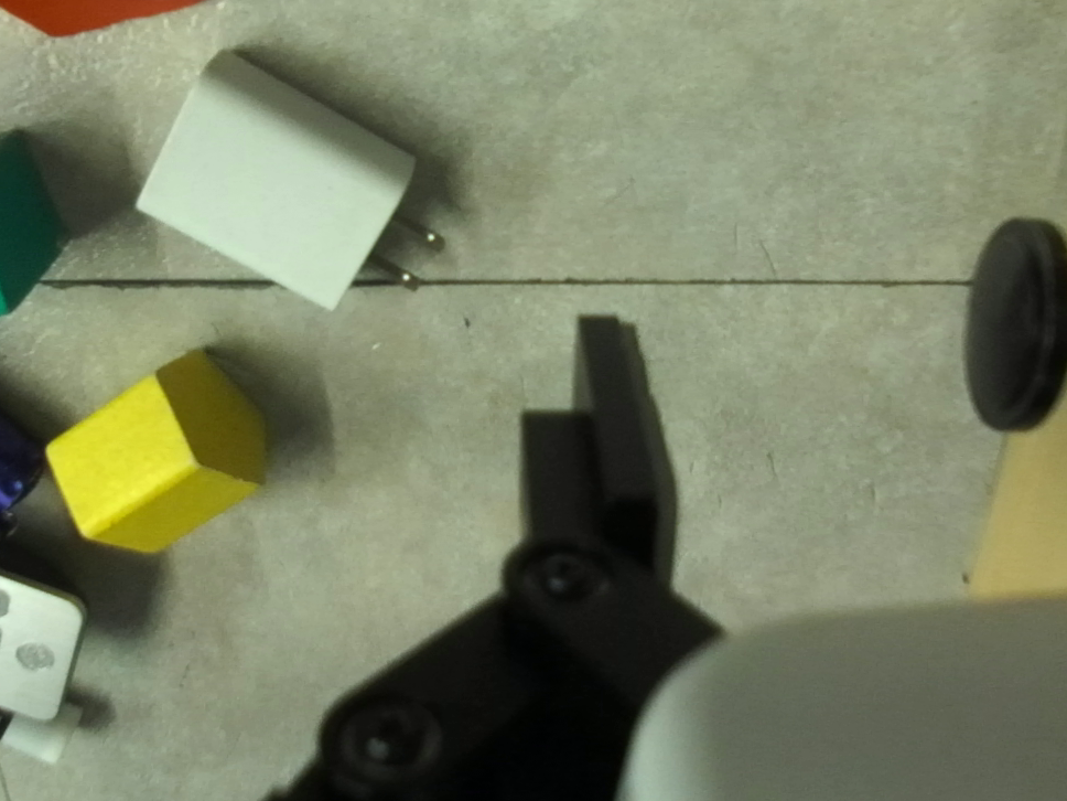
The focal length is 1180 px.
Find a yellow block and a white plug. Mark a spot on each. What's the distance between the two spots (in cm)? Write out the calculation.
Yellow block: pixel (162, 457), depth ≈ 29.0 cm
White plug: pixel (280, 184), depth ≈ 26.9 cm
Offset in the image plane ≈ 7.2 cm
Depth offset = 29.0 - 26.9 = 2.1 cm
Total distance = √(offset in the image plane² + depth offset²) = √(7.2² + 2.1²) = 7.5 cm
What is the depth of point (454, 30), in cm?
27.5
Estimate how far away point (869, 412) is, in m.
0.316
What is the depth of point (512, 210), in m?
0.294
